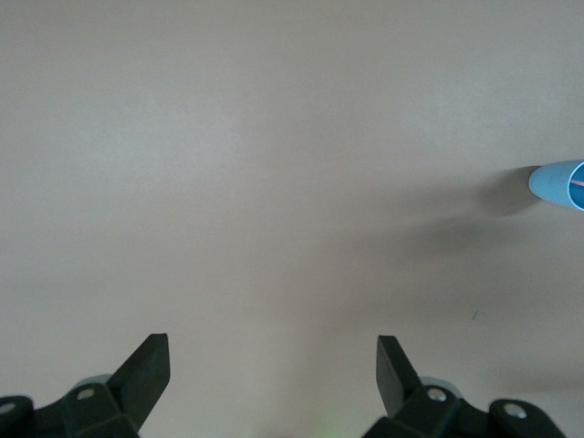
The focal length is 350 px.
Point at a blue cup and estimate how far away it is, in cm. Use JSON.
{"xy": [558, 182], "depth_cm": 52.1}
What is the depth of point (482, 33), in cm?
56.6
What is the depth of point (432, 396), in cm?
10.5
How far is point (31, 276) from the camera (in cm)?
62.7
